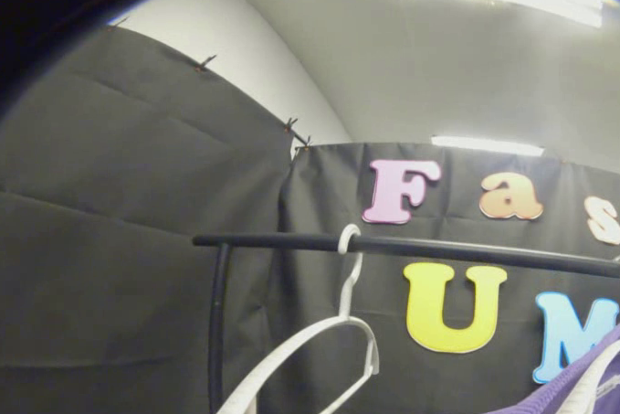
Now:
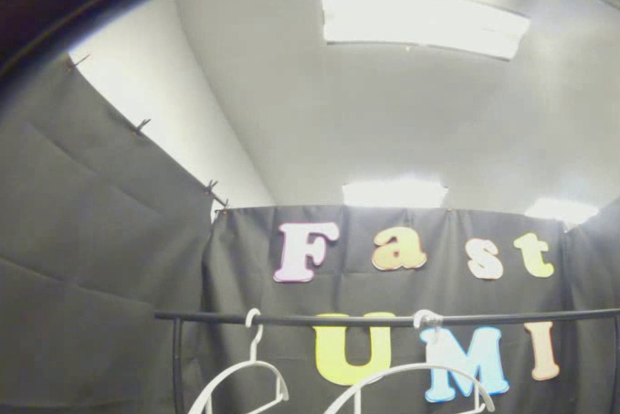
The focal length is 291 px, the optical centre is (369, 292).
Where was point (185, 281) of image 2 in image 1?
[259, 218]
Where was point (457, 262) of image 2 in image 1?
[575, 220]
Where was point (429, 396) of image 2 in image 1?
[537, 375]
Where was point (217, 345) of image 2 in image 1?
[290, 290]
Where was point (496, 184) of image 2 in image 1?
[593, 149]
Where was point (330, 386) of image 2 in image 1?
[421, 351]
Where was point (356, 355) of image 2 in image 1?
[455, 317]
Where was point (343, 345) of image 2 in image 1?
[442, 302]
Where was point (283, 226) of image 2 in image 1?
[375, 162]
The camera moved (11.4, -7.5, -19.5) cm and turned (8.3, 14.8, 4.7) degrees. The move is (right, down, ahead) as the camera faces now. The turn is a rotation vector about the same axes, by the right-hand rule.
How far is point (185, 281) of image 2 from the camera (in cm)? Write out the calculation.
Same point in image 1: (259, 218)
Lens distortion: too large to triangulate
Estimated depth ≈ 112.9 cm
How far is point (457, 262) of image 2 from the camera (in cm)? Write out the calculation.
Same point in image 1: (575, 220)
Lens distortion: too large to triangulate
Estimated depth ≈ 134.5 cm
